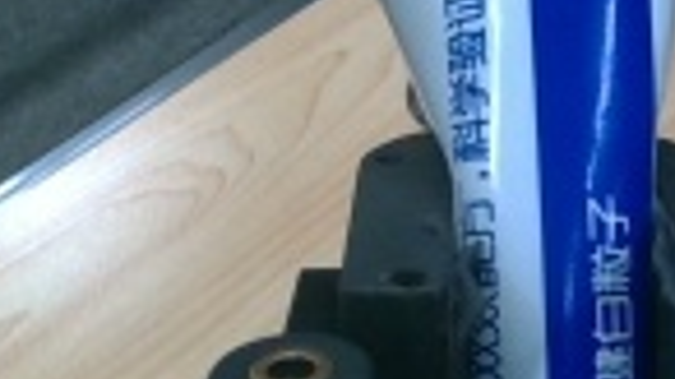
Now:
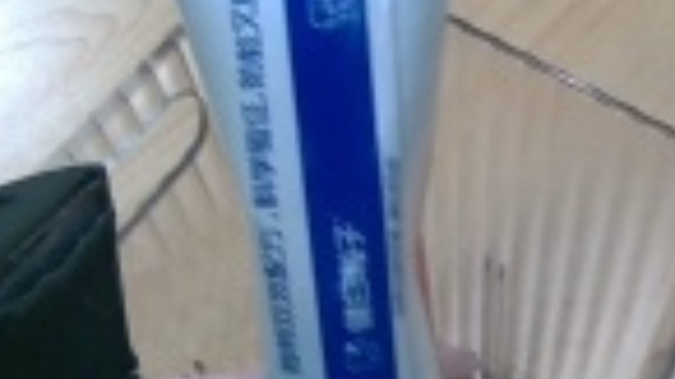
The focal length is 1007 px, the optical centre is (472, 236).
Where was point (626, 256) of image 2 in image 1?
out of view
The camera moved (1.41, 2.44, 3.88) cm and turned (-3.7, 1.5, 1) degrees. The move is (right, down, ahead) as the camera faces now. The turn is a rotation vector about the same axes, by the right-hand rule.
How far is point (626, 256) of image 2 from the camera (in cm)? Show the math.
Match in image 1: out of view, so can't triangulate
Depth ~ 17.6 cm
